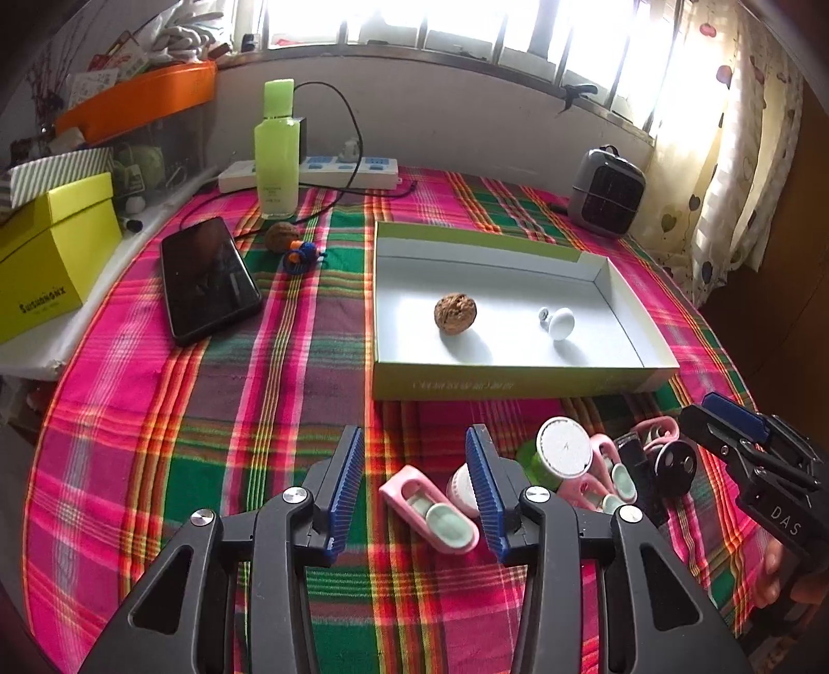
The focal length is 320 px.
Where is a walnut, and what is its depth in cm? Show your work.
Pixel: (455, 313)
Endpoints: (433, 314), (476, 314)
Size in the image = 476 - 433 = 43 px
Actual size ≈ 2.9 cm
Depth = focal length × actual size / size in the image = 320 × 2.9 / 43 = 21.6 cm
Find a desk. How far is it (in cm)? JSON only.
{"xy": [155, 415], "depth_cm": 14.7}
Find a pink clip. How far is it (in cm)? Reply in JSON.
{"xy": [429, 508], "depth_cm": 12.7}
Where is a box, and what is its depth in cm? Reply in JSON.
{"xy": [518, 381], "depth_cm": 17.7}
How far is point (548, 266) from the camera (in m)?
0.289
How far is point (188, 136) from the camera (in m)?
0.334
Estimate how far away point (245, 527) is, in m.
0.066
